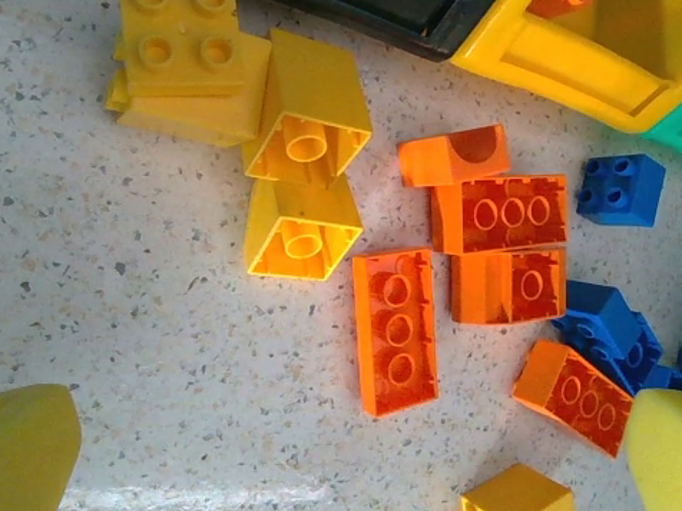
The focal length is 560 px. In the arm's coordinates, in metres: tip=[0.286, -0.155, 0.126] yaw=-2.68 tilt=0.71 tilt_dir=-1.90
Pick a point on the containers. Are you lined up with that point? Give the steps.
Containers: pixel (572, 69)
Where the gripper would land if lowered vertically: (177, 311)
Error right in the image ≈ 0.148 m
Error up in the image ≈ 0.094 m
Image right, in the arm's axes = (cos(yaw), sin(yaw)) = (cos(-2.68), sin(-2.68)) = (-0.895, -0.445)
Image up, in the arm's axes = (-sin(yaw), cos(yaw)) = (0.445, -0.895)
Move = error right × image right + error up × image up = 0.148 × (-0.895, -0.445) + 0.094 × (0.445, -0.895) = (-0.091, -0.150) m
Goal = tip + move = (0.286, -0.155) + (-0.091, -0.150) = (0.195, -0.305) m
Length of the move = √((-0.091)² + (-0.150)²) = 0.175 m
Lined up (within 0.02 m)? 0.175 ≥ 0.02, so no
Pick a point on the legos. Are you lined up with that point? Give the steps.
Legos: pixel (393, 329)
Where the gripper would land if lowered vertically: (177, 311)
Error right in the image ≈ 0.084 m
Error up in the image ≈ -0.013 m
Image right, in the arm's axes = (cos(yaw), sin(yaw)) = (cos(-2.68), sin(-2.68)) = (-0.895, -0.445)
Image up, in the arm's axes = (-sin(yaw), cos(yaw)) = (0.445, -0.895)
Move = error right × image right + error up × image up = 0.084 × (-0.895, -0.445) + (-0.013) × (0.445, -0.895) = (-0.081, -0.026) m
Goal = tip + move = (0.286, -0.155) + (-0.081, -0.026) = (0.205, -0.181) m
Length of the move = √((-0.081)² + (-0.026)²) = 0.085 m
Lined up (within 0.02 m)? 0.085 ≥ 0.02, so no
